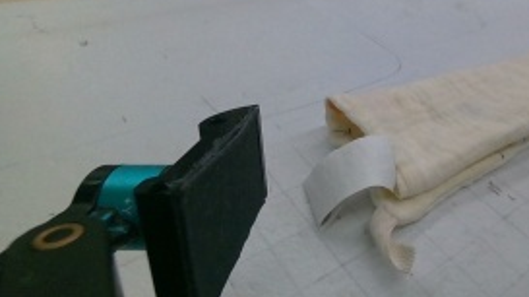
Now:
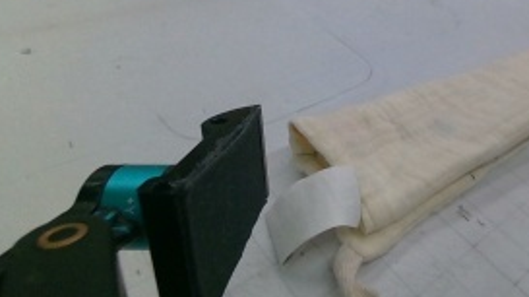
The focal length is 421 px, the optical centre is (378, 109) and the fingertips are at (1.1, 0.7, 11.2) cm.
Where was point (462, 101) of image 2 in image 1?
[489, 88]
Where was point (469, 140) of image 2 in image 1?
[498, 120]
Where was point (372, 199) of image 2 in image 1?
[406, 167]
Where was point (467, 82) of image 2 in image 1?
[495, 72]
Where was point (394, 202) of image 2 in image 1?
[427, 171]
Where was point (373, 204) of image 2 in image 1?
[406, 171]
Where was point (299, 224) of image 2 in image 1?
[337, 186]
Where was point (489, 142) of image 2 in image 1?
[517, 122]
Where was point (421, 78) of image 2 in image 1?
[449, 69]
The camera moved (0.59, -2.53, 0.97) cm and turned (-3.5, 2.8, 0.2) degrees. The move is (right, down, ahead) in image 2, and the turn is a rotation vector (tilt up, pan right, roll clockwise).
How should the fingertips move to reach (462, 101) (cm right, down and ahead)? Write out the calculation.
Match in image 1: (489, 88)
Lens distortion: small
With the camera's turn undone = (489, 88) rotated by (3.5, -2.8, -0.2) degrees = (468, 62)
Shift in y = 62 − 101 = -39 px
Pixels from centre = 62 − 109 = -47 px
Depth = (focal length × move down − pixels from centre × move ahead) ÷ shift = (421 × (-2.53) − (-47) × 0.97) ÷ (-39) = (-1065.13 − (-45.59)) ÷ (-39) = -1019.54 ÷ (-39) = 26.1 cm
Right of the camera = (x − centre x) × depth ÷ focal length = (462 − 378) × 26.1 ÷ 421 = 5.2 cm
Down from the camera = (y − centre y) × depth ÷ focal length = (101 − 109) × 26.1 ÷ 421 = -0.5 cm
From the fingertips = (right, down, depth) − fingertips = (5.2, -0.5, 26.1) − (1.1, 0.7, 11.2) = (4.1, -1.2, 14.9) cm
Between the fingers? no
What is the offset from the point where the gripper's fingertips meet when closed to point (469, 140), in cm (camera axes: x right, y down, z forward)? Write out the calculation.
Match in image 1: (498, 120)
Lens distortion: small
With the camera's turn undone = (498, 120) rotated by (3.5, -2.8, -0.2) degrees = (476, 94)
Shift in y = 94 − 140 = -46 px
Pixels from centre = 94 − 109 = -15 px
Depth = (focal length × move down − pixels from centre × move ahead) ÷ shift = (421 × (-2.53) − (-15) × 0.97) ÷ (-46) = (-1065.13 − (-14.55)) ÷ (-46) = -1050.58 ÷ (-46) = 22.8 cm
Right of the camera = (x − centre x) × depth ÷ focal length = (469 − 378) × 22.8 ÷ 421 = 4.9 cm
Down from the camera = (y − centre y) × depth ÷ focal length = (140 − 109) × 22.8 ÷ 421 = 1.7 cm
From the fingertips = (right, down, depth) − fingertips = (4.9, 1.7, 22.8) − (1.1, 0.7, 11.2) = (3.8, 1.0, 11.6) cm
Between the fingers? no
